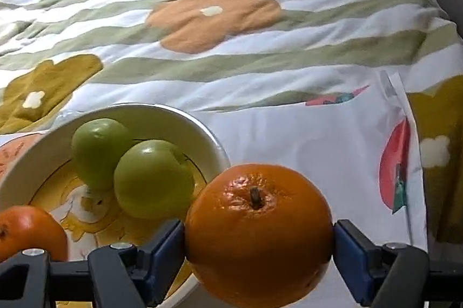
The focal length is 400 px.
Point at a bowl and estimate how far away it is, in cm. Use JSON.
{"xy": [44, 161], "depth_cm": 31.6}
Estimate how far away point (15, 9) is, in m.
1.049
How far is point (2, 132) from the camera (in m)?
0.691
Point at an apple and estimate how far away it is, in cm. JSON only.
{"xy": [155, 183], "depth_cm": 25.3}
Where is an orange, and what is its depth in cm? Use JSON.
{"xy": [257, 229], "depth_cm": 11.9}
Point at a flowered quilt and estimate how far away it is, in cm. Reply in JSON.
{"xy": [284, 12], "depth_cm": 80.6}
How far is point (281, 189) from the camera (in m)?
0.128
